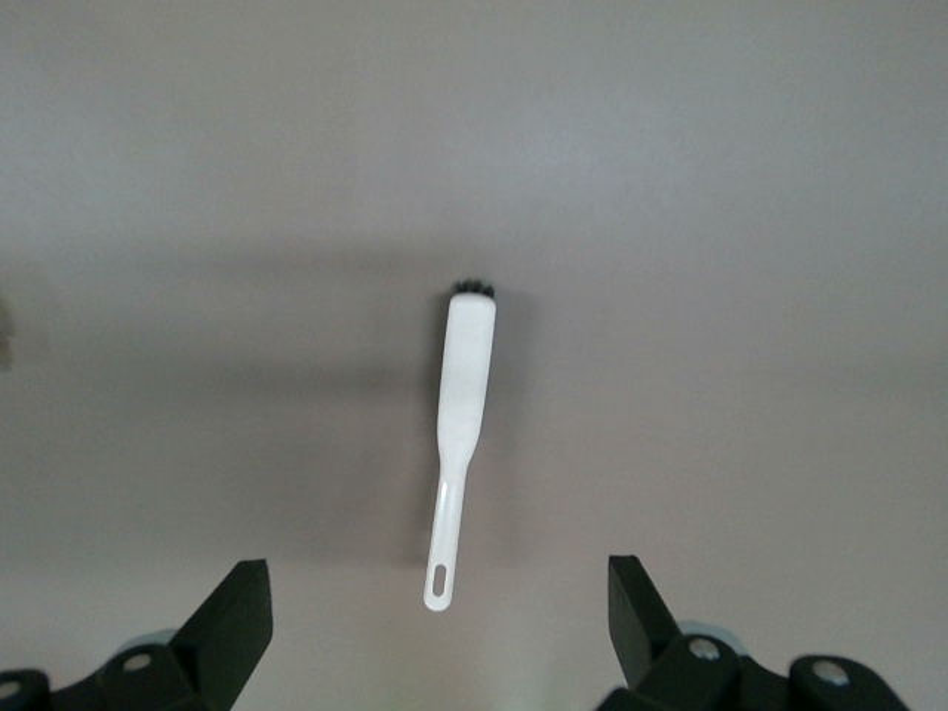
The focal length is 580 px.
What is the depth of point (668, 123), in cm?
47.3
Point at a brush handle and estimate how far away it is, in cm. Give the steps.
Position in the image: (442, 559)
Edge pixels: (436, 611), (451, 481)
Span in pixels = sqrt((451 - 436)**2 + (611 - 481)**2) = 131 px
Real span ~ 11.0 cm
Distance = focal length * real span / span in pixels = 580 * 11.0 / 131 = 48.7 cm
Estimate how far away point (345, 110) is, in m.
0.472
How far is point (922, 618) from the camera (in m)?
0.596
